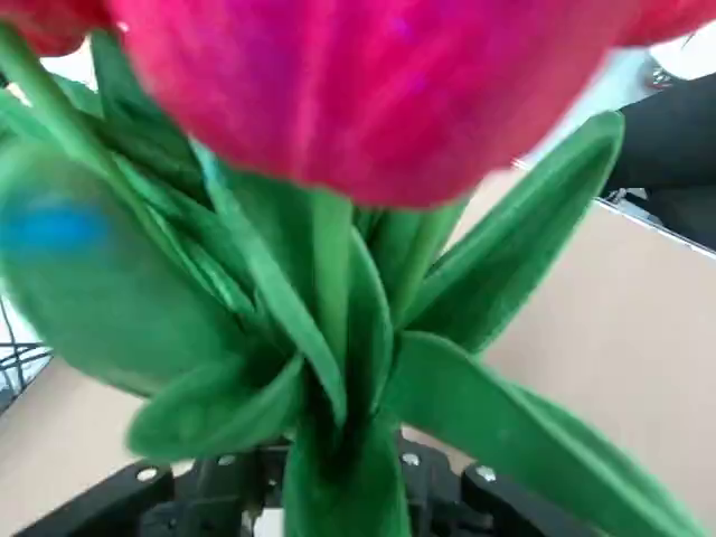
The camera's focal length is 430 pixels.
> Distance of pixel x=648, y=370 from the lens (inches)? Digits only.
18.4
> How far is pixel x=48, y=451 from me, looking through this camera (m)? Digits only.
0.469
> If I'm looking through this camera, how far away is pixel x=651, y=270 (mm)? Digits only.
514
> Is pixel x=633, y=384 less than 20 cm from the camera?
no
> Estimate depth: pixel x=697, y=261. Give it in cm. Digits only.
51.5
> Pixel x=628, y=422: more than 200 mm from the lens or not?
yes
